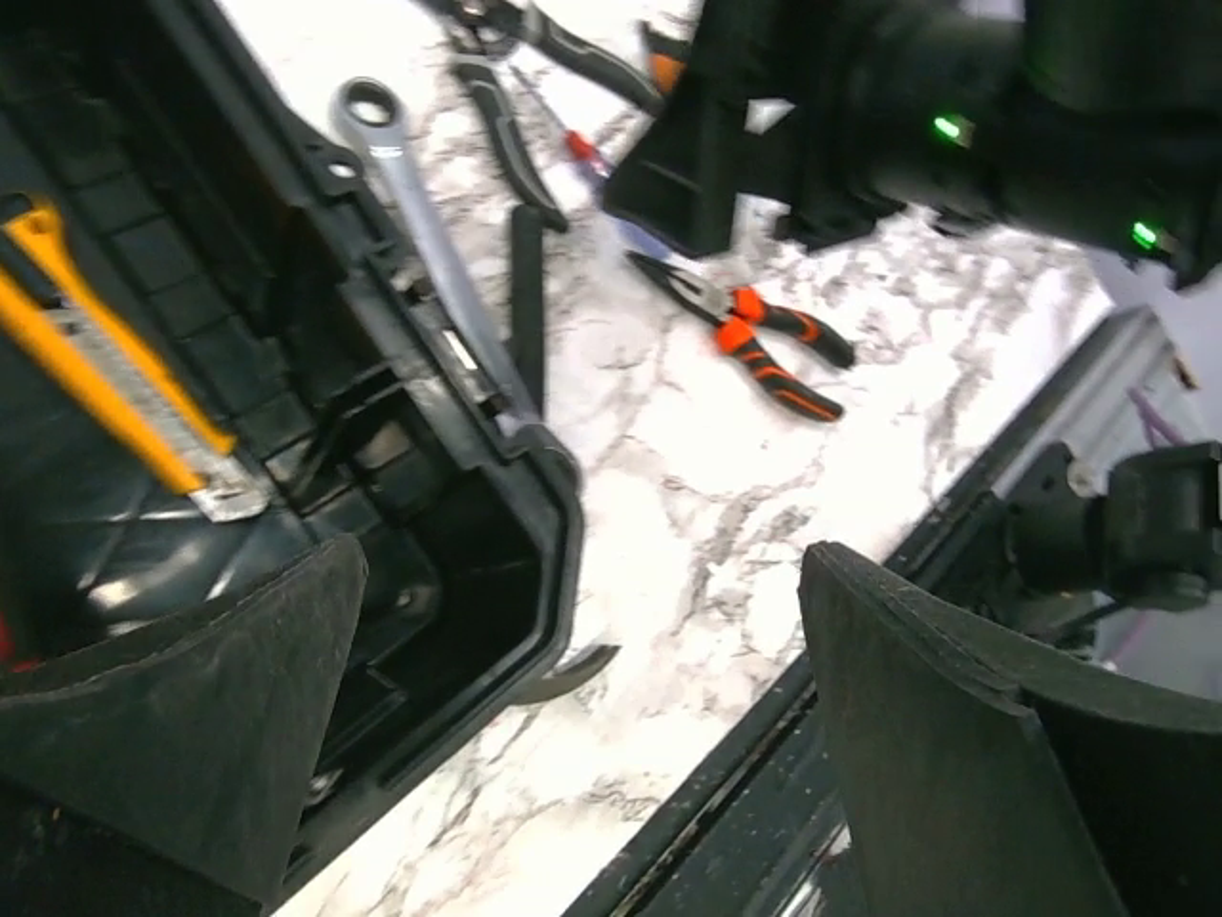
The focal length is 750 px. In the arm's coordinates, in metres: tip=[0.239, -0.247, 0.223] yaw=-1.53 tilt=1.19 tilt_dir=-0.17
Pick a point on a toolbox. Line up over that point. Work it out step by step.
Toolbox: at (231, 230)
Where the gripper would land: (383, 620)
Gap right in the picture ≈ -0.077 m
Gap up in the picture ≈ 0.136 m
Picture right, in the arm's axes = (cos(yaw), sin(yaw)) = (cos(-1.53), sin(-1.53)) = (0.041, -0.999)
Picture up, in the arm's axes = (-sin(yaw), cos(yaw)) = (0.999, 0.041)
Move = gap right × picture right + gap up × picture up = -0.077 × (0.041, -0.999) + 0.136 × (0.999, 0.041) = (0.133, 0.082) m
Target = tip + move = (0.239, -0.247) + (0.133, 0.082) = (0.372, -0.165) m
Length of the move = √(0.133² + 0.082²) = 0.156 m
Lined up to begin with (within 0.02 m)? 0.156 ≥ 0.02, so no
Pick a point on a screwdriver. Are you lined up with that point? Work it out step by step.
Screwdriver: at (587, 163)
Where the gripper would land: (383, 620)
Gap right in the picture ≈ 0.087 m
Gap up in the picture ≈ 0.248 m
Picture right, in the arm's axes = (cos(yaw), sin(yaw)) = (cos(-1.53), sin(-1.53)) = (0.041, -0.999)
Picture up, in the arm's axes = (-sin(yaw), cos(yaw)) = (0.999, 0.041)
Move = gap right × picture right + gap up × picture up = 0.087 × (0.041, -0.999) + 0.248 × (0.999, 0.041) = (0.251, -0.077) m
Target = tip + move = (0.239, -0.247) + (0.251, -0.077) = (0.490, -0.324) m
Length of the move = √(0.251² + (-0.077)²) = 0.263 m
Lined up (within 0.02 m)? 0.263 ≥ 0.02, so no
